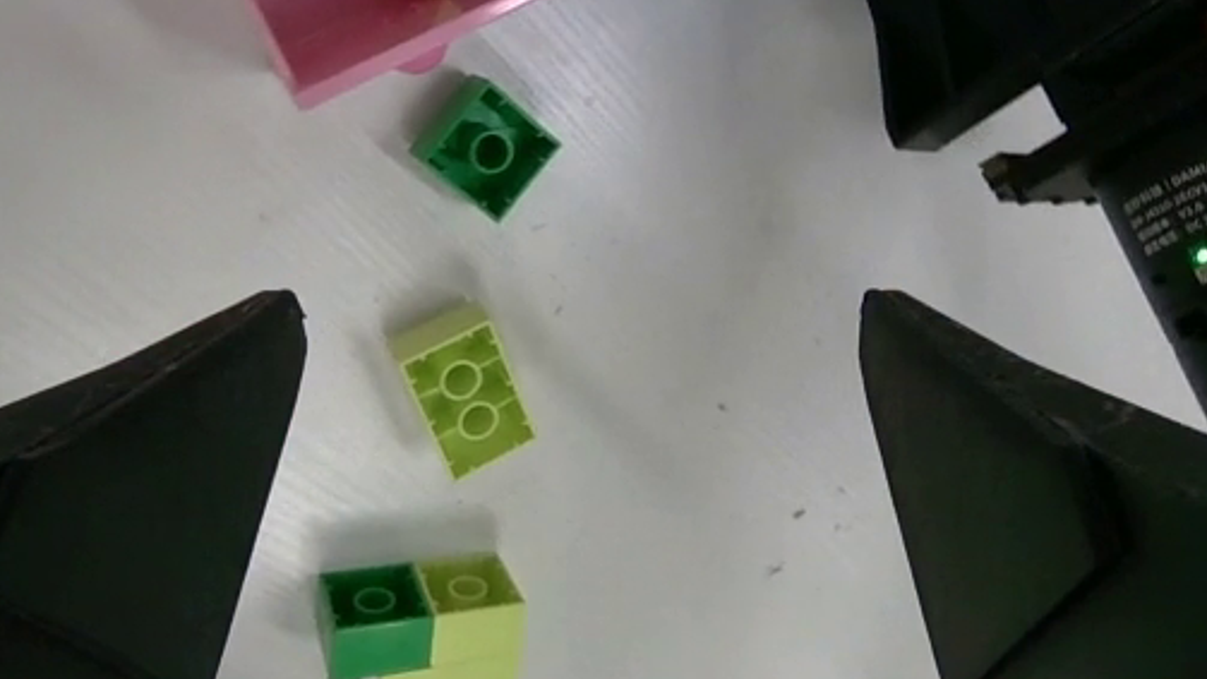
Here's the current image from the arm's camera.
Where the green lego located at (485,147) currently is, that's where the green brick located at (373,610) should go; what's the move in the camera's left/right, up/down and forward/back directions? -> 3.8 centimetres to the right, 14.8 centimetres up, 1.1 centimetres back.
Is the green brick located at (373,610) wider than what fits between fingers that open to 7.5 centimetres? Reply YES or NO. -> NO.
